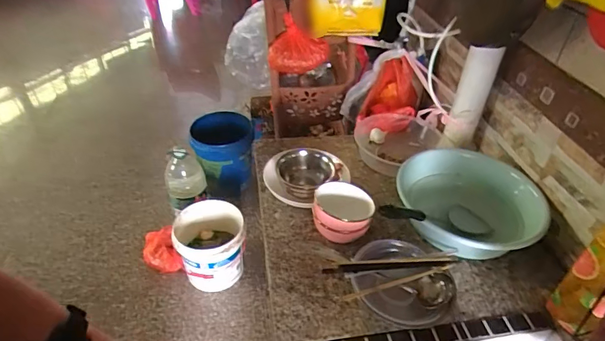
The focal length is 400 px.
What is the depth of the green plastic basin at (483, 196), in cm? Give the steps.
Edges: (396, 176), (545, 234)
Physical size ≈ 34.9 cm
Size in pixels = √((545 − 396)² + (234 − 176)²) = 160 px
Depth = focal length × physical size / size in pixels = 400 × 34.9 / 160 = 87.2 cm
